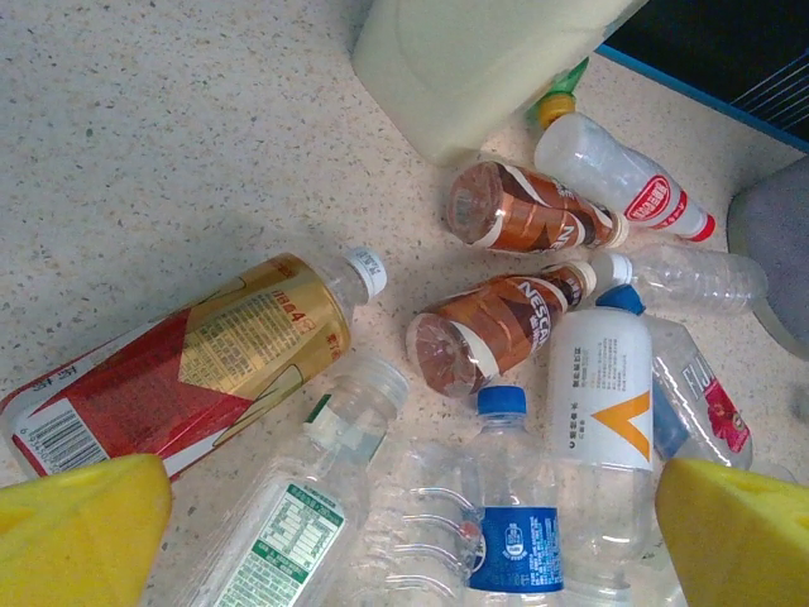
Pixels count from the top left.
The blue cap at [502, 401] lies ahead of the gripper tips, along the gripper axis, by 177 mm.
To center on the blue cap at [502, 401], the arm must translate right.
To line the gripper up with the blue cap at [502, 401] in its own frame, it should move 56 mm to the right and 120 mm down.
